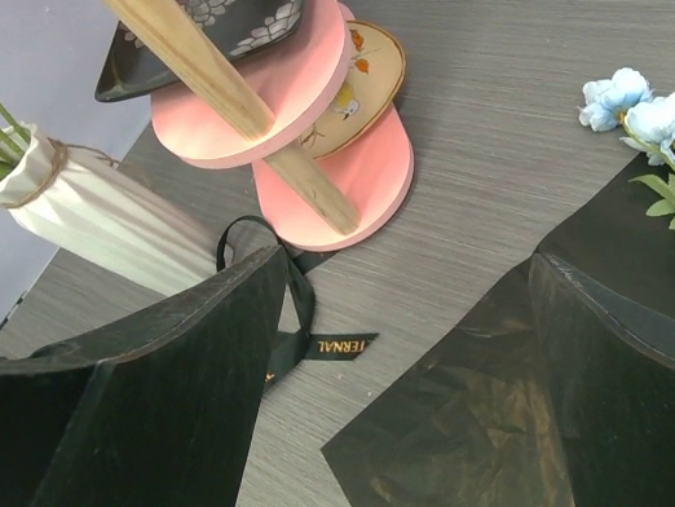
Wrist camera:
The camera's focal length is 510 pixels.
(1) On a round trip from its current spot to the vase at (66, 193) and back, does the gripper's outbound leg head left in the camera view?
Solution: yes
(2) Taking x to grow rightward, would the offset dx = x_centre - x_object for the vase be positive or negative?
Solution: positive
